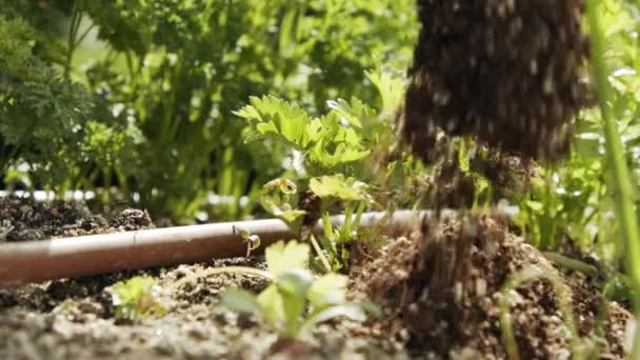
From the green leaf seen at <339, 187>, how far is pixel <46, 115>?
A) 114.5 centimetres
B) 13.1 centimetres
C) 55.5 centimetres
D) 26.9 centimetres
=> D
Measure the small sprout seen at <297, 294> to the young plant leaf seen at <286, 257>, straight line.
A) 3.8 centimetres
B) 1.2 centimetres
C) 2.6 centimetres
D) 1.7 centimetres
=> A
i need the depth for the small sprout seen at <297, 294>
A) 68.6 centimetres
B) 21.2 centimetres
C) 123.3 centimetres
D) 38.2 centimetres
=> A
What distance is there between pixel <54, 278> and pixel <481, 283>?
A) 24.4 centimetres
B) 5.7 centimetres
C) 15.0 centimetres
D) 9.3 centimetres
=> A
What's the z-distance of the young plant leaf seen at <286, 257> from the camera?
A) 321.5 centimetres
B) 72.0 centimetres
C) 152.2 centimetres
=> B
